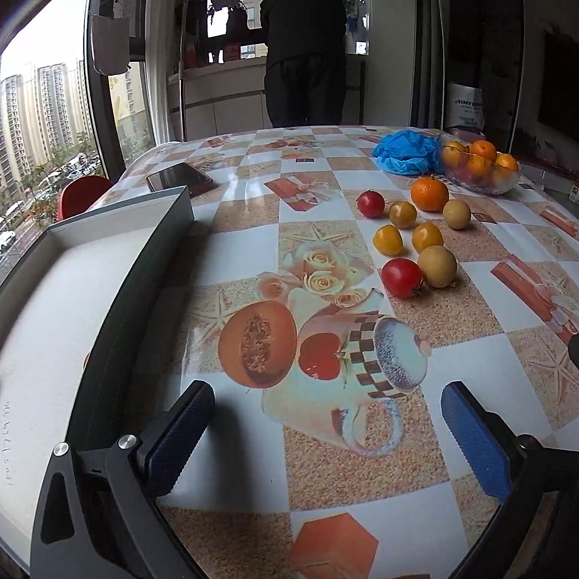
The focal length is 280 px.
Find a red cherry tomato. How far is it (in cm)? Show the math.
Position in the image: (402, 278)
Endpoints: (395, 258), (409, 297)
Span in pixels = sqrt((409 - 395)^2 + (297 - 258)^2) = 41 px
Physical span: about 2.3 cm
Distance from the camera = focal length * physical span / span in pixels = 280 * 2.3 / 41 = 15.7 cm
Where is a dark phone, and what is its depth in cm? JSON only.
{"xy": [179, 175], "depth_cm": 31.4}
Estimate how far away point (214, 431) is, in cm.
10.1
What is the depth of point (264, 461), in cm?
9.4
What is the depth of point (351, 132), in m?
0.51
